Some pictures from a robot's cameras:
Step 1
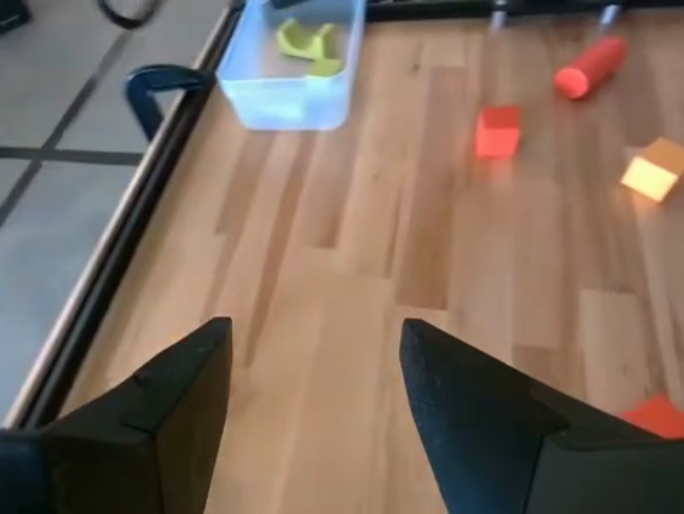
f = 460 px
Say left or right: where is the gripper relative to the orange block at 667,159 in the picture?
Left
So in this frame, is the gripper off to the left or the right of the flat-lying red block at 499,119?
Left
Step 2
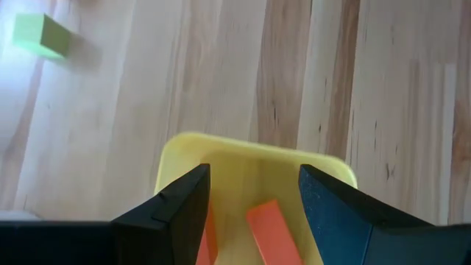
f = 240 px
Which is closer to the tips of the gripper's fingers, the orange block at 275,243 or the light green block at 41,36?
The orange block
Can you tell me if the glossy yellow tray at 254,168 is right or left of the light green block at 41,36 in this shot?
Right
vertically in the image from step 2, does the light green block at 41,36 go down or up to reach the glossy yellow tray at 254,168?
Down
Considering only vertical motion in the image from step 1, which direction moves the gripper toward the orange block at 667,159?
Up
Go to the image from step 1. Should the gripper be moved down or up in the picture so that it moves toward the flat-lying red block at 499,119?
Up
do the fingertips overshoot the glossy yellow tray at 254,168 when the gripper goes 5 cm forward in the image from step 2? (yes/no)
No
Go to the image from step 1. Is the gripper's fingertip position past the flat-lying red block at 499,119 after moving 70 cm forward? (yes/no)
Yes
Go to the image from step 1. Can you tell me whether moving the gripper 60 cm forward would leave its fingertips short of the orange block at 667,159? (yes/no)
No
